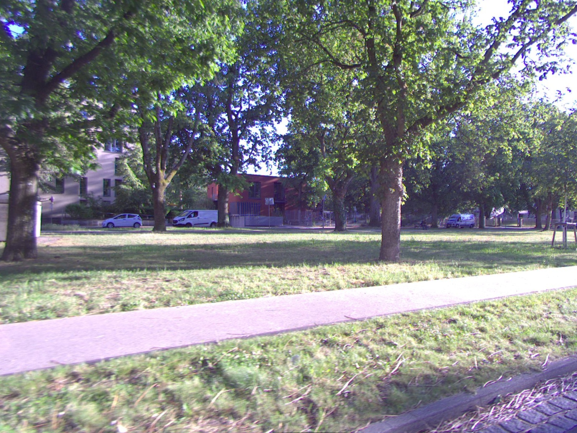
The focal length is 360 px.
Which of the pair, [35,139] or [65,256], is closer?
[35,139]

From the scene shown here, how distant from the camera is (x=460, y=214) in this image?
60.7m

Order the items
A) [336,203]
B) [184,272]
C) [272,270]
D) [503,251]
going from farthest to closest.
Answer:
1. [336,203]
2. [503,251]
3. [272,270]
4. [184,272]

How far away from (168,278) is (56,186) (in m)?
45.9

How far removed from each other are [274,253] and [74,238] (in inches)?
340

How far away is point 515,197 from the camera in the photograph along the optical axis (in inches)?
1980

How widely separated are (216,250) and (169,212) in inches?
1646

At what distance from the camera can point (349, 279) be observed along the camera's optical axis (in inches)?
285

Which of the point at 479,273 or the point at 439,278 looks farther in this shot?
the point at 479,273

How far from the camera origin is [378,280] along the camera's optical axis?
7187mm

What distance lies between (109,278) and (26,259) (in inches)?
121

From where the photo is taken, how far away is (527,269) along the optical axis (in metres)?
9.16

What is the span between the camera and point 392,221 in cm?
983

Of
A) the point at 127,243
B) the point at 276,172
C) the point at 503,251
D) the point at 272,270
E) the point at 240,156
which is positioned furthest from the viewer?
the point at 276,172

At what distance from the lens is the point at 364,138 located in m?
9.33

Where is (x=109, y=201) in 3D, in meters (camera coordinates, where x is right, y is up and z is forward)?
(-24.14, 1.95, 50.18)

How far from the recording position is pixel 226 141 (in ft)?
107

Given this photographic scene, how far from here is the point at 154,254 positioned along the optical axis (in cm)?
1032

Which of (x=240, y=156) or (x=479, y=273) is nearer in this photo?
(x=479, y=273)

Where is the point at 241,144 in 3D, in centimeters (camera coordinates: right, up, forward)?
(-502, 744, 3867)

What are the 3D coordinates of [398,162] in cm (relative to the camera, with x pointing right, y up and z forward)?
(313, 147, 987)

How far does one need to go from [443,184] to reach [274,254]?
38.3 m

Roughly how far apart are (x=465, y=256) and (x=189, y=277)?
8493 millimetres
